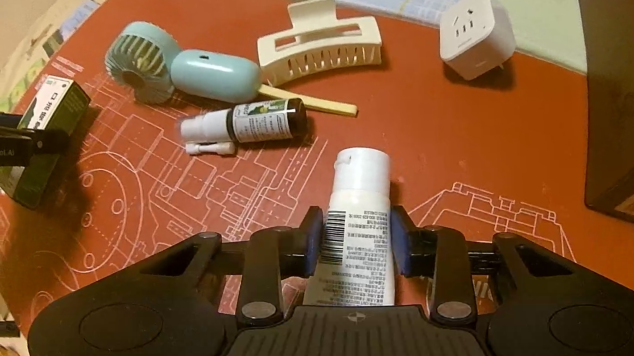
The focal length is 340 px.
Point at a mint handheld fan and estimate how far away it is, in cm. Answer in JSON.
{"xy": [178, 71], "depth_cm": 20.6}
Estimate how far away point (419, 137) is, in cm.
20.5
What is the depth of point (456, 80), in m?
0.228
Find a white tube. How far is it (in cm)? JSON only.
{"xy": [359, 213], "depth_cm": 12.8}
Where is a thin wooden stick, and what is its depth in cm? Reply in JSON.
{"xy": [321, 102], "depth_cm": 21.8}
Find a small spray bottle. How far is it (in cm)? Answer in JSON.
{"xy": [250, 121], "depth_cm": 19.2}
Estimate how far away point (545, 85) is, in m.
0.222
